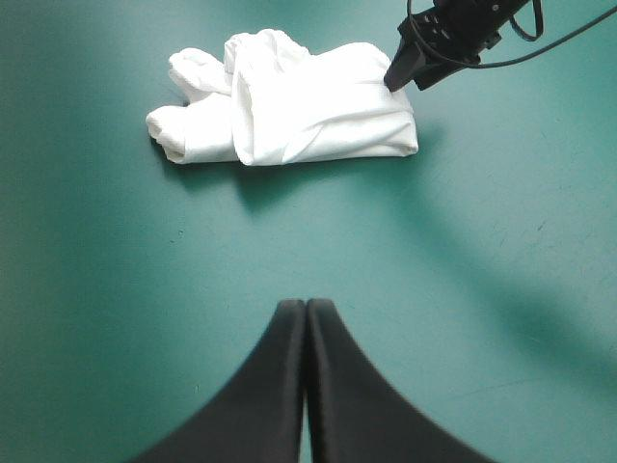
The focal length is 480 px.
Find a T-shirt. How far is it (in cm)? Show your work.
Position in the image: (289, 120)
Edges: (275, 30), (284, 164)
Span in pixels = sqrt((284 - 275)**2 + (164 - 30)**2) = 134 px
Actual span ~ 14.6 cm
Distance = focal length * actual span / span in pixels = 480 * 14.6 / 134 = 52.3 cm
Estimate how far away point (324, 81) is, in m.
0.49
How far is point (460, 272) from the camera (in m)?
0.47
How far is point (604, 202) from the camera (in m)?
0.54
